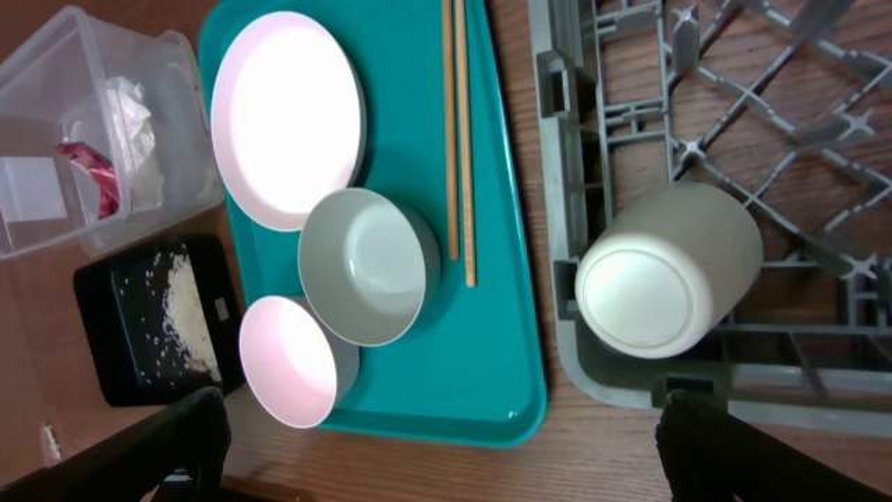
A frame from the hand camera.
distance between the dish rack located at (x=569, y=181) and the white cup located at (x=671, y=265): 6.1 cm
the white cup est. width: 5.9 cm
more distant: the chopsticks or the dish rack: the chopsticks
